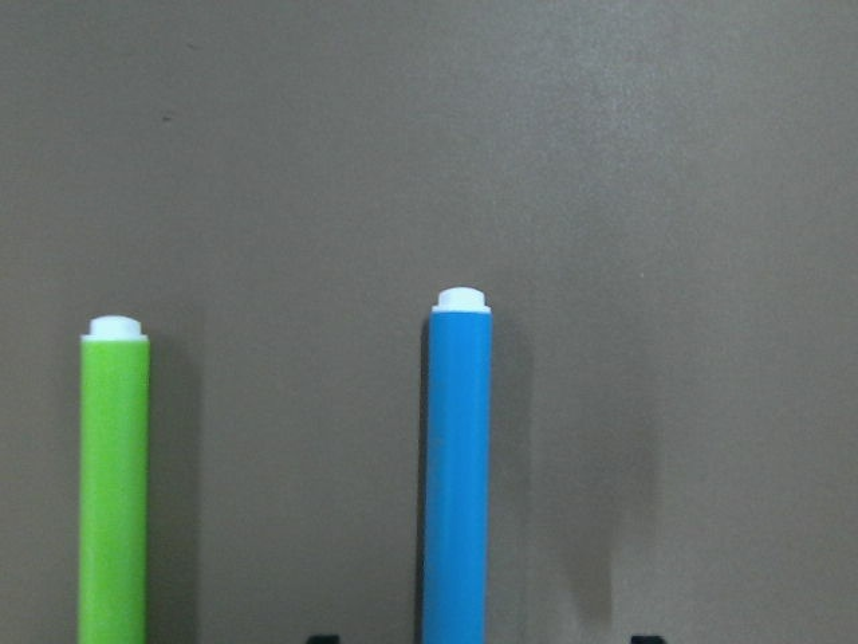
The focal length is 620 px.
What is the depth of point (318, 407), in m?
0.16
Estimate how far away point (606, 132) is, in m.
0.17
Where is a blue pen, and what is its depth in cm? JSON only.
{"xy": [460, 321], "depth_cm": 15.3}
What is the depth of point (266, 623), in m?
0.16
